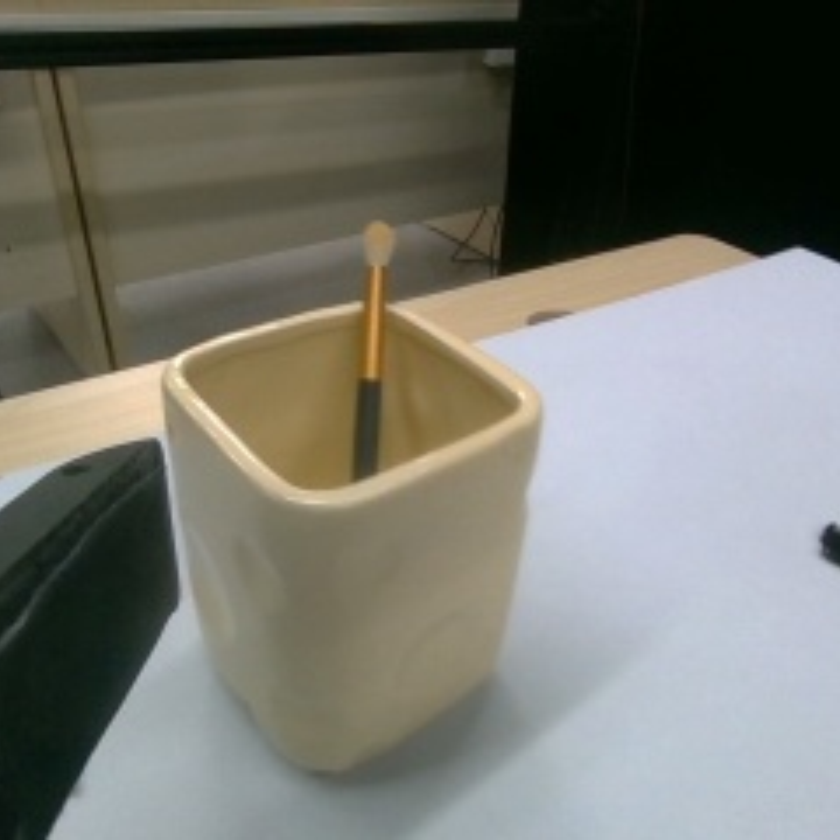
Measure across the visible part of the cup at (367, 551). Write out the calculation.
Physical span ≈ 13.3 cm
Endpoints: (341, 310), (389, 748)
Span in pixels = √((389 − 341)² + (748 − 310)²) = 441 px
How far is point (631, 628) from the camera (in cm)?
28.1
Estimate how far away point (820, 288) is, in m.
0.558
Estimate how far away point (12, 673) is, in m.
0.061
